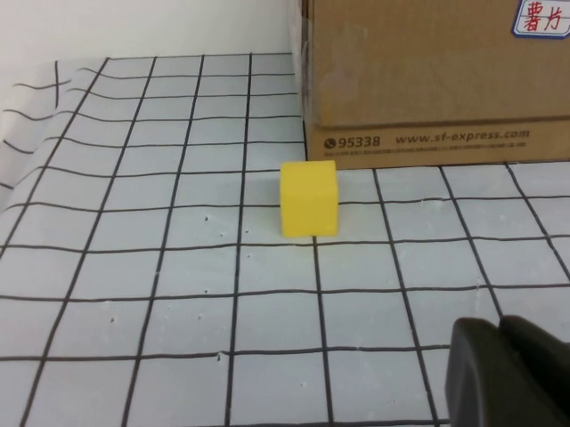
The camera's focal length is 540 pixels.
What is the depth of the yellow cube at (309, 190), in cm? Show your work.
True size ≈ 4.8 cm
Edge pixels: (309, 162), (309, 236)
Size in pixels = 236 - 162 = 74 px
Depth = focal length × true size / size in pixels = 540 × 4.8 / 74 = 35.0 cm
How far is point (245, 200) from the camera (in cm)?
38.3
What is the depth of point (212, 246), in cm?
34.7
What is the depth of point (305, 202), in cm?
33.3
